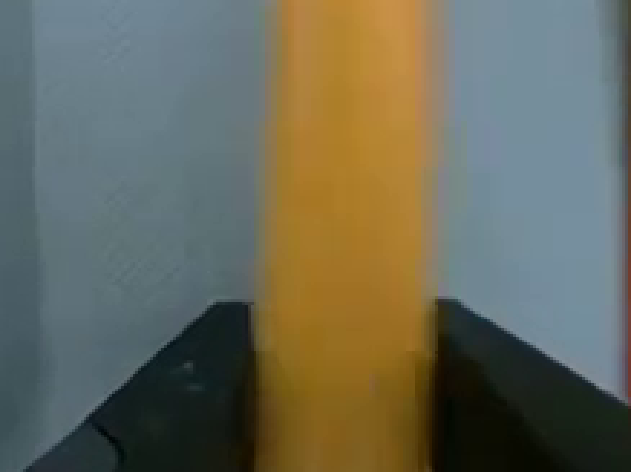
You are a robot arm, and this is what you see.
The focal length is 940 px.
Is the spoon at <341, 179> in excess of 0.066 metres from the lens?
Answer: Yes
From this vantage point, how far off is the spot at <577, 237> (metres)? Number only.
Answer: 0.122
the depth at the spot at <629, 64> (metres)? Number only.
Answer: 0.122
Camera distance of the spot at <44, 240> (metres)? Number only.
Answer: 0.102
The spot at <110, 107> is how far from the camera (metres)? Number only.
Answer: 0.102
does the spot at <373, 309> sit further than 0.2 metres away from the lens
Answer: No
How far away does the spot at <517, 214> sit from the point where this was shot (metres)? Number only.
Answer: 0.119
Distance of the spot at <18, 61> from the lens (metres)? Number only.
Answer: 0.099
